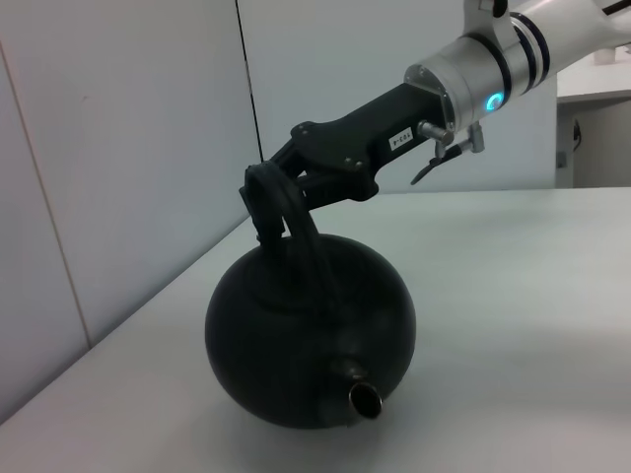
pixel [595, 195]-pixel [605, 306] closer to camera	pixel [605, 306]
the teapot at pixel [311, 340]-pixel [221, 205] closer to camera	the teapot at pixel [311, 340]
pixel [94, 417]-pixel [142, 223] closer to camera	pixel [94, 417]
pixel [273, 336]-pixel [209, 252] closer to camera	pixel [273, 336]
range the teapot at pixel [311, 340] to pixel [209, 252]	41.9cm
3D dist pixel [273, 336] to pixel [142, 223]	33.3cm
